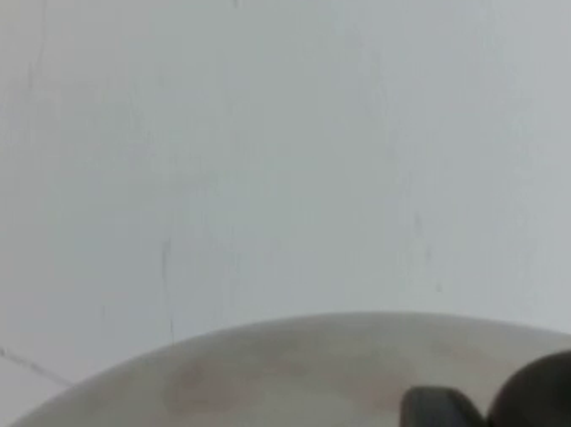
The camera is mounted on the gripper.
Looking at this photo, what's the depth of the white wall seen at column 201, row 46? [centimetres] Answer in a sentence.
=> The white wall seen at column 201, row 46 is at a depth of 37.5 centimetres.
I want to know how far the spot at column 49, row 166 is from the camera. [centimetres] Answer in a sentence.
=> From the viewpoint of this photo, the spot at column 49, row 166 is 35.3 centimetres away.
From where this photo was taken, how far away is the spot at column 429, row 159? [centimetres] Answer in a sentence.
=> The depth of the spot at column 429, row 159 is 44.3 centimetres.
